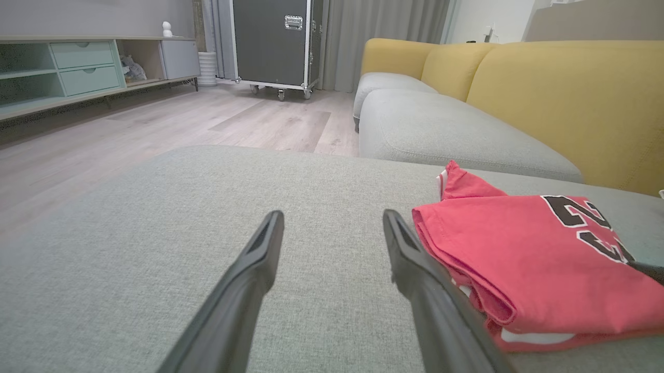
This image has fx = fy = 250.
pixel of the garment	(528, 259)
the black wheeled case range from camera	2.3 m.
